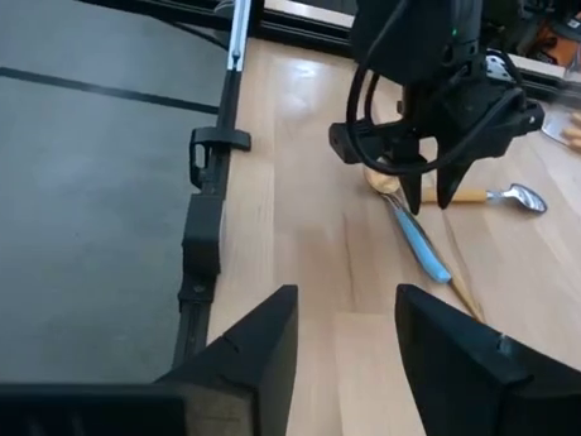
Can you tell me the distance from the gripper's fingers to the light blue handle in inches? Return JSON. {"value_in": 10.8}
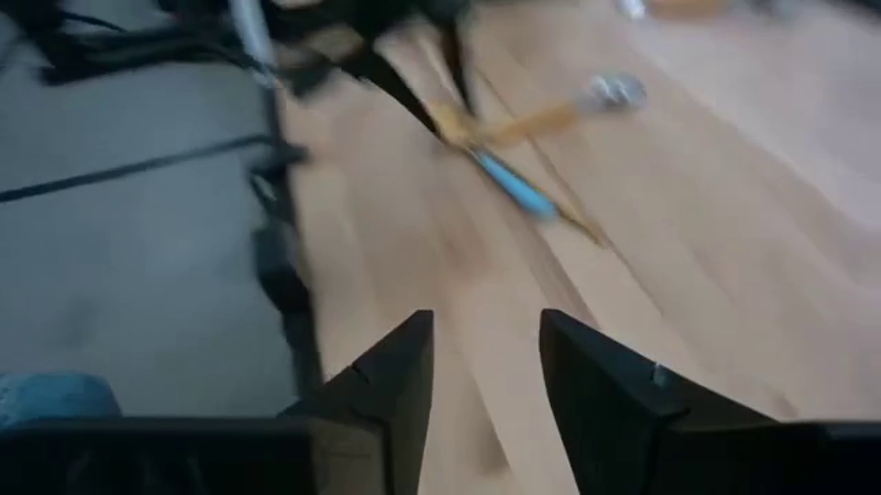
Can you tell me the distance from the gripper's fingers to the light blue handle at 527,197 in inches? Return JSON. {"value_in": 10.9}
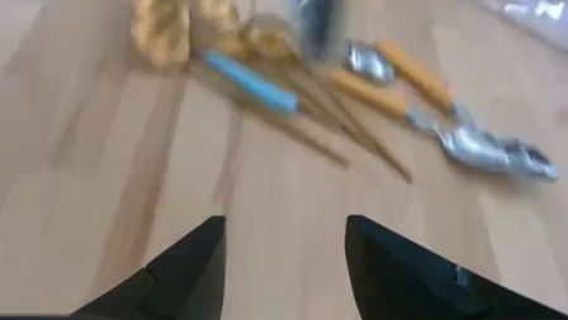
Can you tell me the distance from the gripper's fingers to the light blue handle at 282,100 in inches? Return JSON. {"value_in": 8.8}
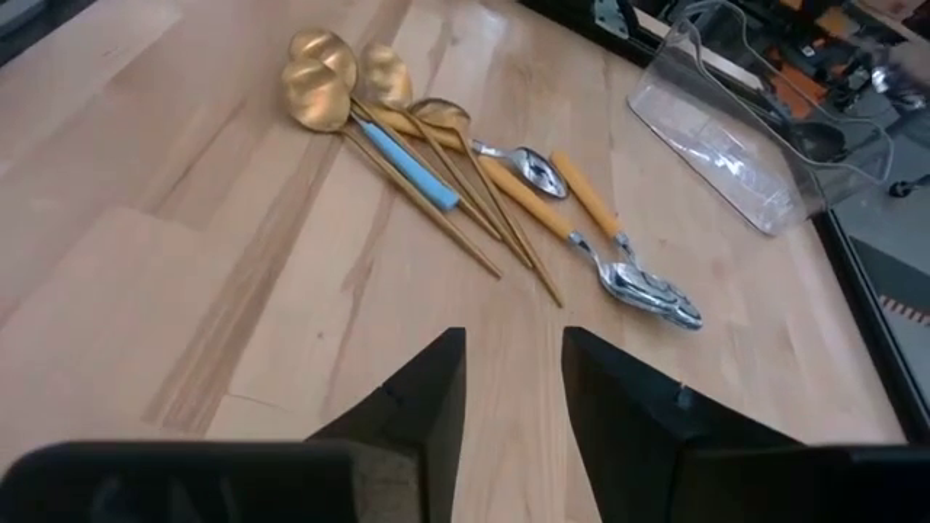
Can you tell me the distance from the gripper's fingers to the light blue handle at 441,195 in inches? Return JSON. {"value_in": 9.2}
